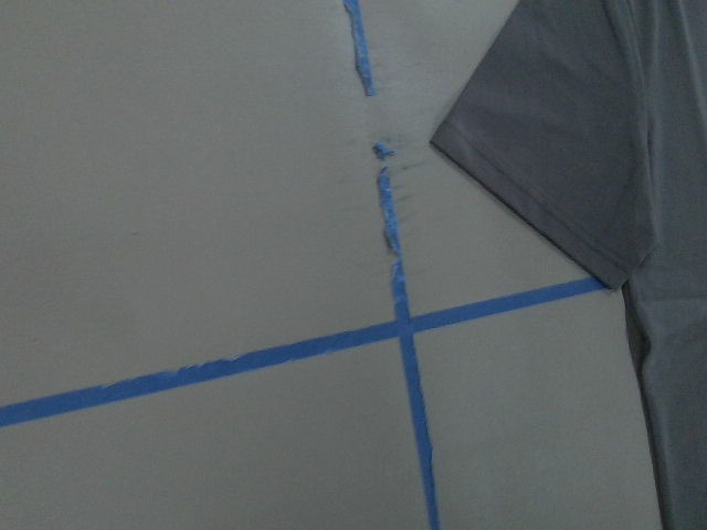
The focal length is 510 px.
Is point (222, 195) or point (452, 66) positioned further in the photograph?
point (452, 66)

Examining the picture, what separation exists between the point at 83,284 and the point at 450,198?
20.5 centimetres

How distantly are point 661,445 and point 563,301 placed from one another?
0.381ft

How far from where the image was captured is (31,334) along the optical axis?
24.5 centimetres

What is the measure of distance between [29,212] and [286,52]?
0.514 ft

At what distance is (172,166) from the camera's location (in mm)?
267

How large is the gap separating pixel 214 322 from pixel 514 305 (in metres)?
0.18

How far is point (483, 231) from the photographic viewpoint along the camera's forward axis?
0.31 metres

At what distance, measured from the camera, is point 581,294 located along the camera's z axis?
32.7cm

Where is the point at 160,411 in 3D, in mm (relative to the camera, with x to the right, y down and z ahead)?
(-97, 72, 258)

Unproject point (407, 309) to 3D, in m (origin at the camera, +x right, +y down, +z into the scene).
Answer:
(0.030, 0.024, 0.295)

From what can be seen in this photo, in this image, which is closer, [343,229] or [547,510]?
[343,229]

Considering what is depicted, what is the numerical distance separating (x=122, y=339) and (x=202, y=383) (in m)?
0.04

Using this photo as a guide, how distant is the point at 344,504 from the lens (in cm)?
27.9

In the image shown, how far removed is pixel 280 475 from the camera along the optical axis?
27.1 cm

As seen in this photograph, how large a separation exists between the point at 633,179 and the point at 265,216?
0.800 ft

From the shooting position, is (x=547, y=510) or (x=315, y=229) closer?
(x=315, y=229)

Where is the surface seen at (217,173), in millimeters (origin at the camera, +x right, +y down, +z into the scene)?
(-73, -50, 272)

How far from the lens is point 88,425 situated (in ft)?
0.82

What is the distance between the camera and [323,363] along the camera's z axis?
28.1 cm

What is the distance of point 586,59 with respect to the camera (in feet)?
1.11
